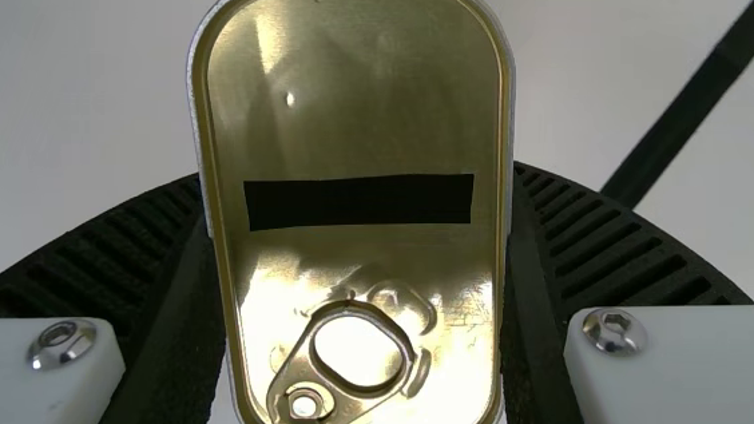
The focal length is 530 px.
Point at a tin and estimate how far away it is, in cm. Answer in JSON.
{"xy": [350, 95], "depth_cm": 8.9}
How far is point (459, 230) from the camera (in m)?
0.093
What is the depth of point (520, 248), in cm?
8.7
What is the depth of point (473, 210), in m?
0.093
